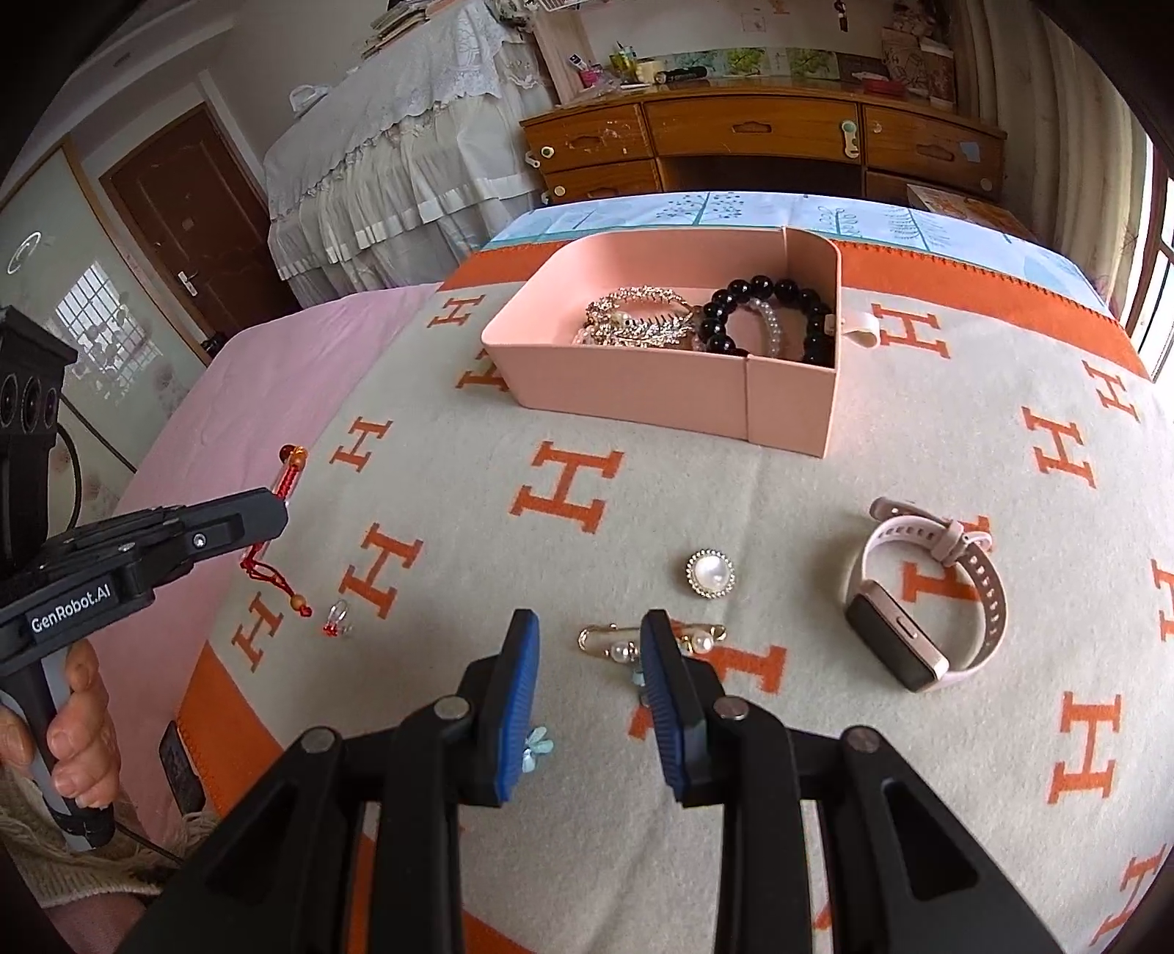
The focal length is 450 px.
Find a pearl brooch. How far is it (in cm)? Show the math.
Location: (710, 574)
Endpoints: (704, 548), (715, 598)
Span in the image = sqrt((715 - 704)**2 + (598 - 548)**2) = 51 px
True span ~ 1.9 cm
Depth = focal length * true span / span in the image = 450 * 1.9 / 51 = 16.8 cm
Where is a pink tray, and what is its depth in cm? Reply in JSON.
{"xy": [646, 382], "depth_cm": 19.1}
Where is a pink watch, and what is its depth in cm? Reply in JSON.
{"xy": [925, 595], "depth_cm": 13.1}
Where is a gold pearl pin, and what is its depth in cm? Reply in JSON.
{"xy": [624, 646], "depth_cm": 15.5}
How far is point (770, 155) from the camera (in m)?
0.71
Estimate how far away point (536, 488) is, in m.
0.21
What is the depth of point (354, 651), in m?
0.19
